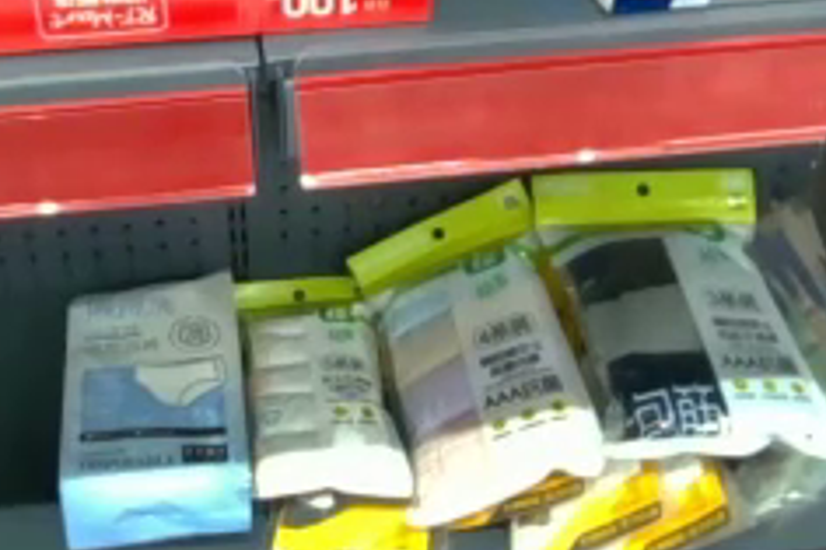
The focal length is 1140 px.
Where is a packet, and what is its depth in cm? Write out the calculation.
Position in the image: (330, 450)
Endpoints: (250, 399), (379, 385)
Span in the image = sqrt((379 - 250)^2 + (399 - 385)^2) = 130 px
True span ≈ 9.1 cm
Distance = focal length * true span / span in the image = 1140 * 9.1 / 130 = 79.8 cm
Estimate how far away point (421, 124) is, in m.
0.428
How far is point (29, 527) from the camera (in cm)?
76.4
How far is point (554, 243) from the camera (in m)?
0.857
